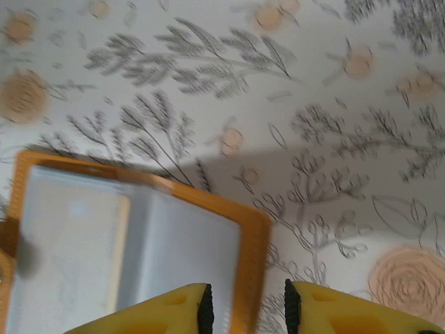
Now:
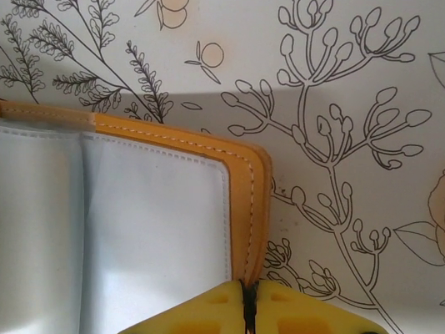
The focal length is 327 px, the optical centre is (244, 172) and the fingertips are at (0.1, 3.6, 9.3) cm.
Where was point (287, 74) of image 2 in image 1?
[294, 195]
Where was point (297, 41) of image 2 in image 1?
[302, 177]
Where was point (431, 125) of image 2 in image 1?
[372, 236]
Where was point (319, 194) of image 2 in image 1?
[306, 268]
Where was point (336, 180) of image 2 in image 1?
[316, 261]
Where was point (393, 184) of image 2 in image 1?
[349, 267]
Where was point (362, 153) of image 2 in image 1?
[333, 246]
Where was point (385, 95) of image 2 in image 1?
[348, 215]
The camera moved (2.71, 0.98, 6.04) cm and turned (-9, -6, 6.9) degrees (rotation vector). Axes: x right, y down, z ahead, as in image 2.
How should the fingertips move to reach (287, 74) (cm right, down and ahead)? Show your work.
Same point in image 1: (294, 195)
Lens distortion: small
Without the rotation = (294, 195) rotated by (9, 6, -6.9) degrees = (329, 135)
Disparity in y = 135 - 74 = 61 px
Pixels from centre = 135 - 172 = -37 px
Depth = (focal length * move down - pixels from centre * move ahead) / disparity = (327 * 0.98 - (-37) * 6.04) / 61 = (320.46 - (-223.48)) / 61 = 543.94 / 61 = 8.9 cm
Right of the camera = (x - centre x) * depth / focal length = (287 - 244) * 8.9 / 327 = 1.2 cm
Down from the camera = (y - centre y) * depth / focal length = (74 - 172) * 8.9 / 327 = -2.7 cm
From the fingertips = (right, down, depth) - fingertips = (1.2, -2.7, 8.9) - (0.1, 3.6, 9.3) = (1.1, -6.3, -0.4) cm
Between the fingers? no
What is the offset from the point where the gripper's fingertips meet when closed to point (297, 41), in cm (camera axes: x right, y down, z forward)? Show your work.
Same point in image 1: (302, 177)
Lens distortion: small
Without the rotation = (302, 177) rotated by (9, 6, -6.9) degrees = (336, 115)
Disparity in y = 115 - 41 = 74 px
Pixels from centre = 115 - 172 = -57 px
Depth = (focal length * move down - pixels from centre * move ahead) / disparity = (327 * 0.98 - (-57) * 6.04) / 74 = (320.46 - (-344.28)) / 74 = 664.74 / 74 = 9.0 cm
Right of the camera = (x - centre x) * depth / focal length = (297 - 244) * 9.0 / 327 = 1.5 cm
Down from the camera = (y - centre y) * depth / focal length = (41 - 172) * 9.0 / 327 = -3.6 cm
From the fingertips = (right, down, depth) - fingertips = (1.5, -3.6, 9.0) - (0.1, 3.6, 9.3) = (1.4, -7.2, -0.3) cm
Between the fingers? no
